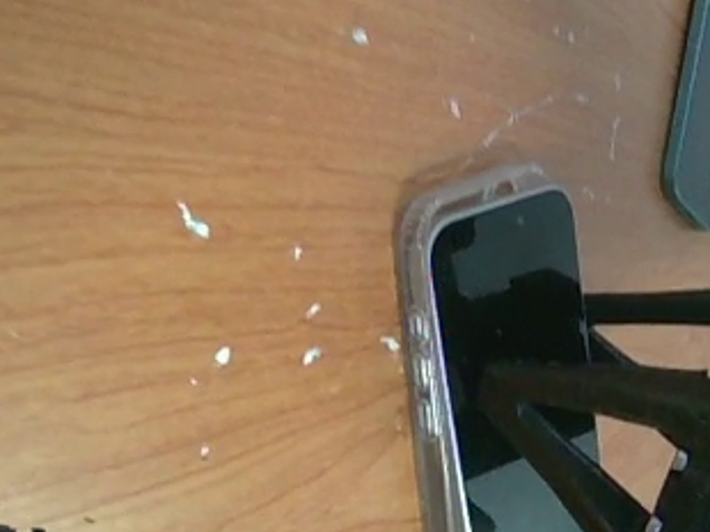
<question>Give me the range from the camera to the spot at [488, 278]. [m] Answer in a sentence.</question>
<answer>Relative to the camera, the spot at [488, 278] sits at a depth of 0.275 m.</answer>
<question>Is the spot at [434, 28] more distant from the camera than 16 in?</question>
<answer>No.</answer>
